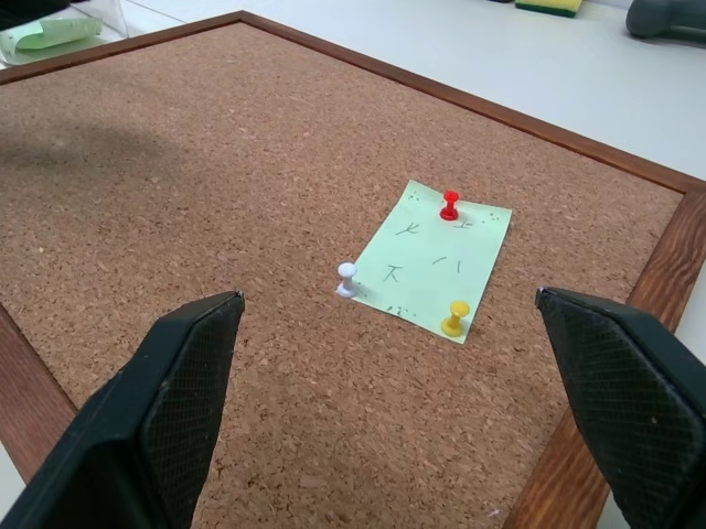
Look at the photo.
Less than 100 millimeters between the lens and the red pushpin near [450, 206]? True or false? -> false
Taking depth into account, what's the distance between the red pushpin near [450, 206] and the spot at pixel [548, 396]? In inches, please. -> 3.6
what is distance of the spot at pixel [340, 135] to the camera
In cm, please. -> 24.5
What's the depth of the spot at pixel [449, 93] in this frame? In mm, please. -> 287
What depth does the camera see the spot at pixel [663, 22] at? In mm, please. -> 406
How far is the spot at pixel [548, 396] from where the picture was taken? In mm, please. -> 137
